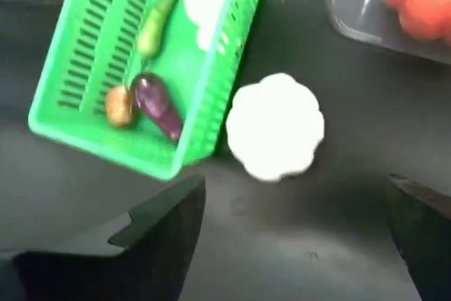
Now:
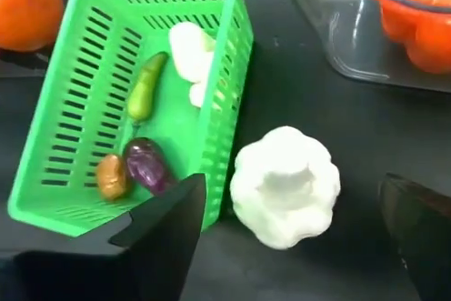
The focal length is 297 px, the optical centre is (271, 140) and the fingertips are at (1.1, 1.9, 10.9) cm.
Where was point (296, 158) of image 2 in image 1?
[287, 103]
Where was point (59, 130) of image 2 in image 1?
[74, 57]
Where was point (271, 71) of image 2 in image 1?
[274, 22]
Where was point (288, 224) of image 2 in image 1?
[274, 159]
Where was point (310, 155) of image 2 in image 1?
[300, 102]
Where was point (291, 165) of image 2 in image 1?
[282, 108]
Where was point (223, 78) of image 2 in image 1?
[229, 23]
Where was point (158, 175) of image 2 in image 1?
[162, 108]
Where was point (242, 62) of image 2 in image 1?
[248, 10]
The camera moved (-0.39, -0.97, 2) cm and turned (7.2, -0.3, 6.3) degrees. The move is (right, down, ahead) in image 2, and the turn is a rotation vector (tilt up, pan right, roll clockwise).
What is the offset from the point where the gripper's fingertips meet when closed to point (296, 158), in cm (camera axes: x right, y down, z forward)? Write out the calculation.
Same point in image 1: (287, 103)
Lens distortion: small
Corrected for the turn = (287, 103) rotated by (-7.2, 0.3, -6.3) degrees = (286, 139)
Parallax in y = 139 − 158 = -19 px
Pixels from centre = 139 − 140 = -1 px
Depth = (focal length × move down − pixels from centre × move ahead) ÷ parallax = (297 × (-0.97) − (-1) × 2) ÷ (-19) = (-288.09 − (-2)) ÷ (-19) = -286.09 ÷ (-19) = 15.1 cm
Right of the camera = (x − centre x) × depth ÷ focal length = (296 − 271) × 15.1 ÷ 297 = 1.3 cm
Down from the camera = (y − centre y) × depth ÷ focal length = (158 − 140) × 15.1 ÷ 297 = 0.9 cm
From the fingertips = (right, down, depth) − fingertips = (1.3, 0.9, 15.1) − (1.1, 1.9, 10.9) = (0.2, -1.0, 4.2) cm
Would closing now pinch that exact spot? no
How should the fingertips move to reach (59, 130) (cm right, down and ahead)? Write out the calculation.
Same point in image 1: (74, 57)
Lens distortion: small
Corrected for the turn = (74, 57) rotated by (-7.2, 0.3, -6.3) degrees = (75, 117)
Parallax in x = 75 − 59 = 16 px
Pixels from centre = 75 − 271 = -196 px
Depth = (focal length × move right − pixels from centre × move ahead) ÷ parallax = (297 × (-0.39) − (-196) × 2) ÷ 16 = (-115.83 − (-392)) ÷ 16 = 276.17 ÷ 16 = 17.3 cm
Right of the camera = (x − centre x) × depth ÷ focal length = (59 − 271) × 17.3 ÷ 297 = -12.3 cm
Down from the camera = (y − centre y) × depth ÷ focal length = (130 − 140) × 17.3 ÷ 297 = -0.6 cm
From the fingertips = (right, down, depth) − fingertips = (-12.3, -0.6, 17.3) − (1.1, 1.9, 10.9) = (-13.4, -2.5, 6.4) cm
Would closing now pinch that exact spot? no
